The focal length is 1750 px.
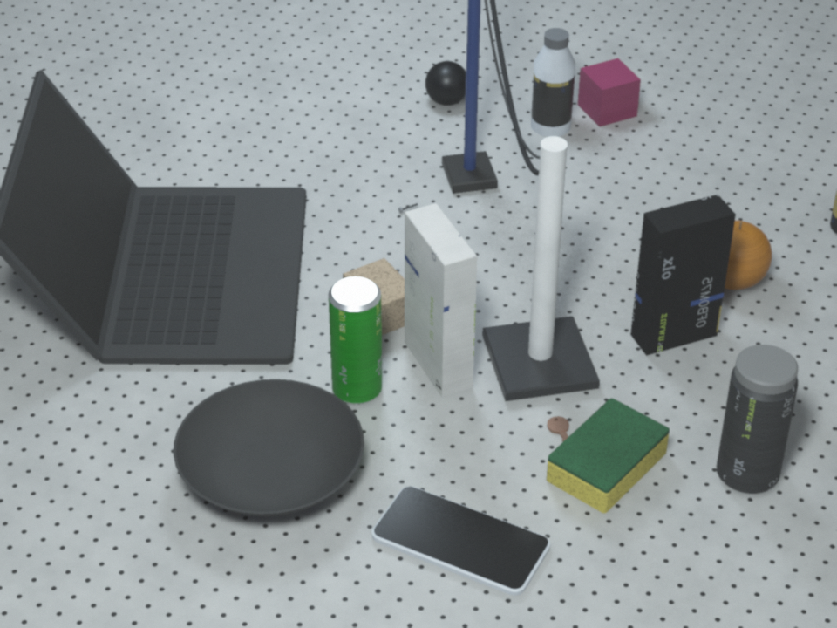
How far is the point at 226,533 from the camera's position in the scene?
1679 mm

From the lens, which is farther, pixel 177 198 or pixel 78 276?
pixel 177 198

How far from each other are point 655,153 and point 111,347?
0.726 m

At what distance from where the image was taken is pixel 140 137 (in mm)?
2182

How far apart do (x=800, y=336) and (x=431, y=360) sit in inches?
16.17

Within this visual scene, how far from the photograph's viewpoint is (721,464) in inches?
67.61

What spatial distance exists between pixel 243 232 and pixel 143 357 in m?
0.233

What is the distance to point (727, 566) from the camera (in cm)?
164.9

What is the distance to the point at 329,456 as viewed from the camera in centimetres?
174.6

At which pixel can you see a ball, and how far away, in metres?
[445,83], 2.198 metres

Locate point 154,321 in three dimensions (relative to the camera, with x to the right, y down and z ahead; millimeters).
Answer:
(-286, 8, 1897)

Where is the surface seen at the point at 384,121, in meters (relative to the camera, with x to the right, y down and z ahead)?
(-0.042, -0.243, 2.210)

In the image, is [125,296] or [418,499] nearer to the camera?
[418,499]

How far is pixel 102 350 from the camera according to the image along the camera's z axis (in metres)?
1.860

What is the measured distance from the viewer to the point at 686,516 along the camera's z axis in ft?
5.569

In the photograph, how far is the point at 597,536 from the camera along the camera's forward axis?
1.677m

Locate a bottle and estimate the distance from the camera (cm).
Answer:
(553,85), 213.7 cm

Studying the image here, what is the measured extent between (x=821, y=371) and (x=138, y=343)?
0.729 metres
